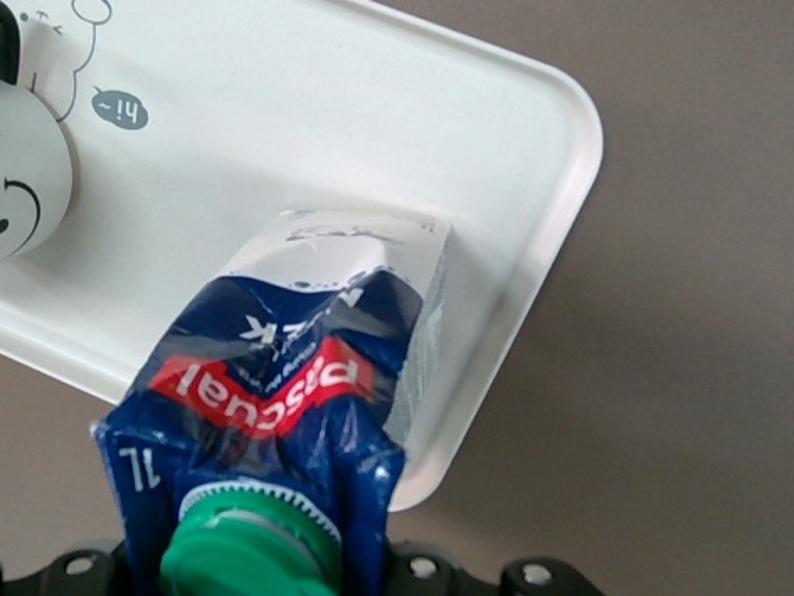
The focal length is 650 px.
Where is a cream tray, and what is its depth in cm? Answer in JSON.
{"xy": [325, 88], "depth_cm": 27.7}
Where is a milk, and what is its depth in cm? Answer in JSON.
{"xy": [276, 376], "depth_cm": 13.6}
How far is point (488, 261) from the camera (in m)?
0.284
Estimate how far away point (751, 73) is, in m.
0.246
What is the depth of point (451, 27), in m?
0.262
